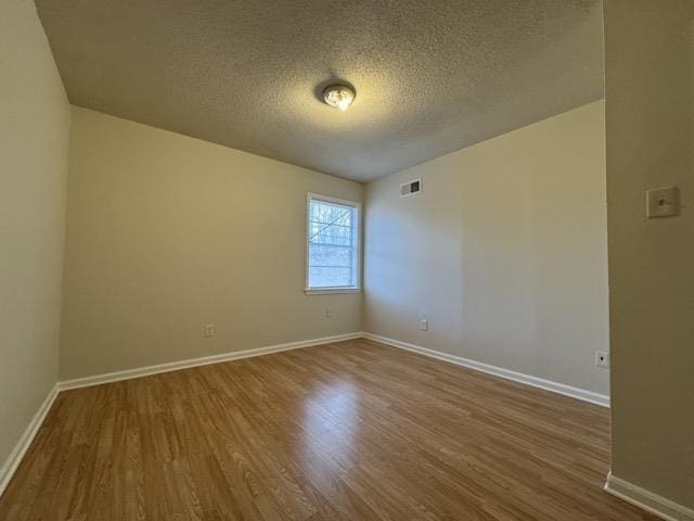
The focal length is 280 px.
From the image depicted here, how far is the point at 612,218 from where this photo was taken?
1331 millimetres

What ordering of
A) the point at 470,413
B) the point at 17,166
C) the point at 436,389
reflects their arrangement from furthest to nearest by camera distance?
1. the point at 436,389
2. the point at 470,413
3. the point at 17,166

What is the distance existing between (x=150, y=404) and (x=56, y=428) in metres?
0.48

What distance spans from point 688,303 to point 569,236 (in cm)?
139

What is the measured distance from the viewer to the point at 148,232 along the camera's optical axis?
275cm

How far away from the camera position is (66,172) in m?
2.35

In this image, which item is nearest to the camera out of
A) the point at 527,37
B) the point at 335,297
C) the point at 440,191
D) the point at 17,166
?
the point at 17,166

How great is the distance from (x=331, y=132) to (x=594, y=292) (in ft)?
8.85

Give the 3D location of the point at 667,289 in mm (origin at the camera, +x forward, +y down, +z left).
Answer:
(1180, 120, -1334)

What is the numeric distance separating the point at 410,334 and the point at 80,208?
143 inches

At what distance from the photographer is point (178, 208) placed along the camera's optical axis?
2.92 m

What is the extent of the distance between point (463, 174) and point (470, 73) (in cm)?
132

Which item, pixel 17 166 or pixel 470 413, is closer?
pixel 17 166

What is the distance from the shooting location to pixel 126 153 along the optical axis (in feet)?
8.68

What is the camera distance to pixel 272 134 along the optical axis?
2.90m

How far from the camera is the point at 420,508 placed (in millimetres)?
1187

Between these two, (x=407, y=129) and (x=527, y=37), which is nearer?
(x=527, y=37)

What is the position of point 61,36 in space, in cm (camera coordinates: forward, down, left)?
(170, -134, 171)

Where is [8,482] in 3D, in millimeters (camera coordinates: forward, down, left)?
(1298, 1016, 1552)

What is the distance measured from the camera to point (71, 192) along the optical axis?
2406 mm

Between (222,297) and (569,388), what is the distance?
339 cm

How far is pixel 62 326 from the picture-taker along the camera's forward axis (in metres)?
2.36

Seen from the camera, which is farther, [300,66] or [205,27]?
[300,66]
